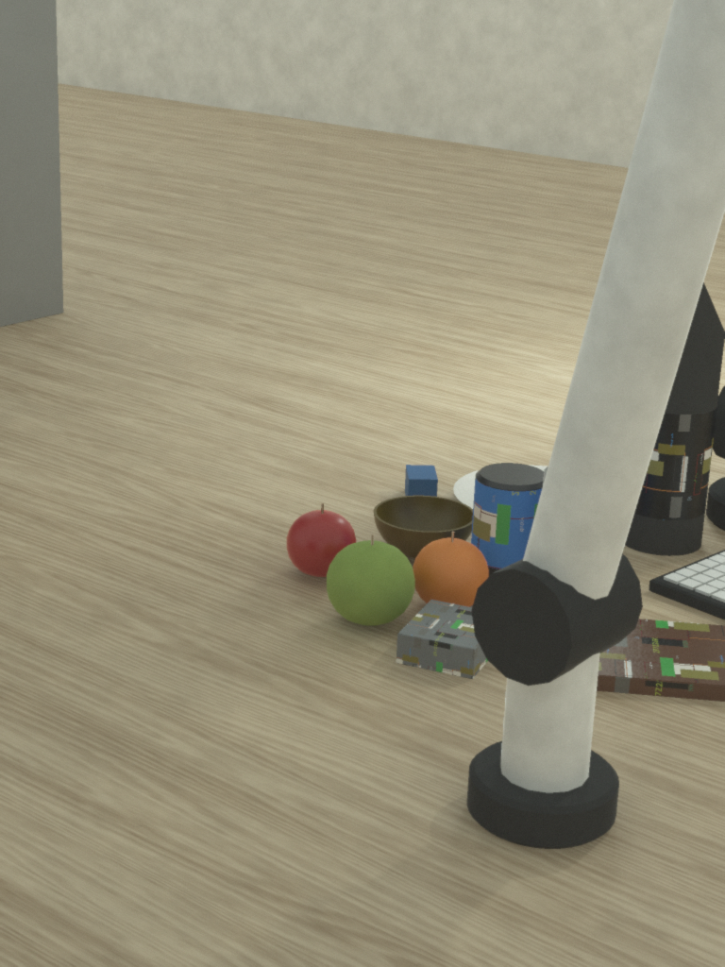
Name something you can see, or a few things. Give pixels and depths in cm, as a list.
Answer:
- block [421, 481]: 185.9 cm
- box [442, 640]: 146.8 cm

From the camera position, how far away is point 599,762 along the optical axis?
1.262 m

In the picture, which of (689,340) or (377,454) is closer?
(689,340)

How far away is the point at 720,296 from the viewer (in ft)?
9.490

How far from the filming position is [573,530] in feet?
3.737

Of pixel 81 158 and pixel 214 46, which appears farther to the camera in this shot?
pixel 214 46

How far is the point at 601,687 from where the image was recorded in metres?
1.451

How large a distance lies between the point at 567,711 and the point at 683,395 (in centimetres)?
58.6

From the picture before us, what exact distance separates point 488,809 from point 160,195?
259.6 cm

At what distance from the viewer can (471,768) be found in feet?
4.105

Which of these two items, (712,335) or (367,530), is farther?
(367,530)

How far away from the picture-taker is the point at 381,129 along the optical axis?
15.273 ft

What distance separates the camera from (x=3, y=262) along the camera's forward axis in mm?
2493

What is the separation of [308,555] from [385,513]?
0.150m

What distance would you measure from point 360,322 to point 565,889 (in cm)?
157.1

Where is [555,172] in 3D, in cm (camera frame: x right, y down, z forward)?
(47.2, -76.1, 409.6)

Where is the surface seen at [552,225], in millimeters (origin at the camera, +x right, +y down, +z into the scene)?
(392, -532, 3452)

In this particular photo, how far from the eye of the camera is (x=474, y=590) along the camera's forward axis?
157.3 cm
